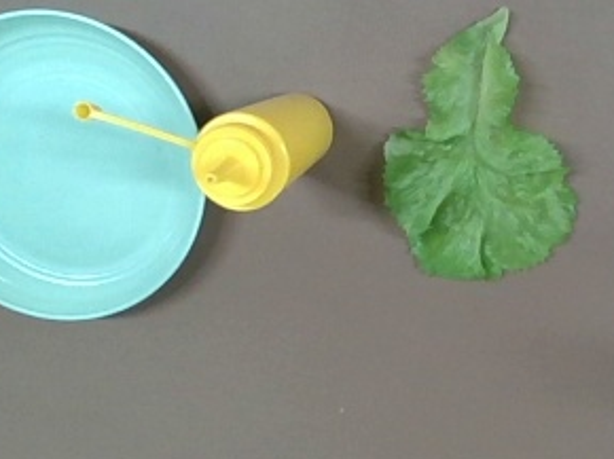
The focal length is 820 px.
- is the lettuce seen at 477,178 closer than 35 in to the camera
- Yes.
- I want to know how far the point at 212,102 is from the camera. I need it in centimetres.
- 54.3 cm.
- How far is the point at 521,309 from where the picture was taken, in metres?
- 0.530 m.
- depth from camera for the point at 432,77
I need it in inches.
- 19.7 in.
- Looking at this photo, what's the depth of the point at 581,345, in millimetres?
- 526 mm.
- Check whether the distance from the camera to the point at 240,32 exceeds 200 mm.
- Yes.
